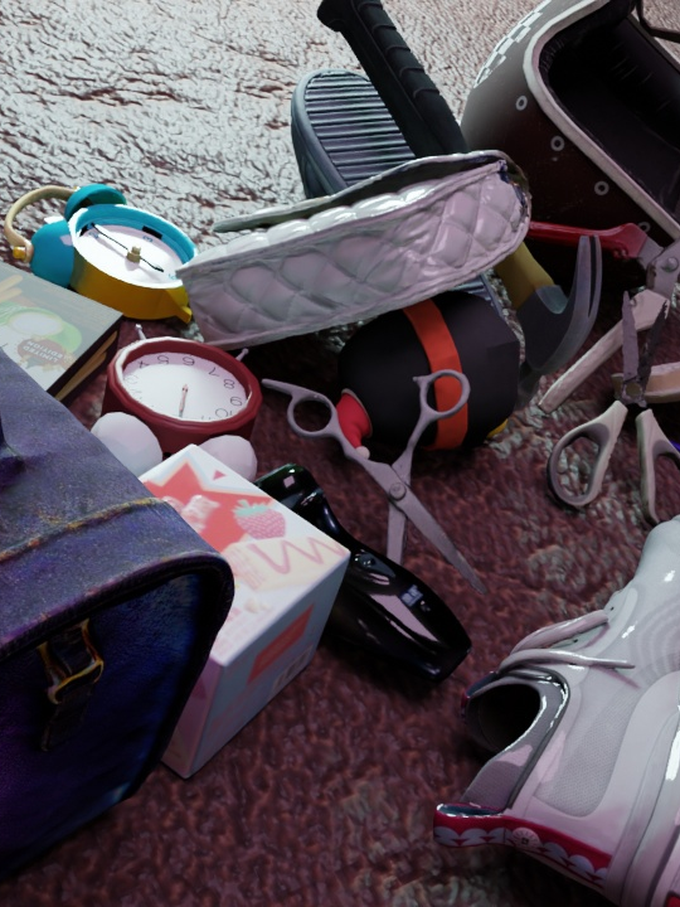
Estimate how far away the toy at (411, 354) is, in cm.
67.8
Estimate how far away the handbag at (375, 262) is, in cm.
68.6
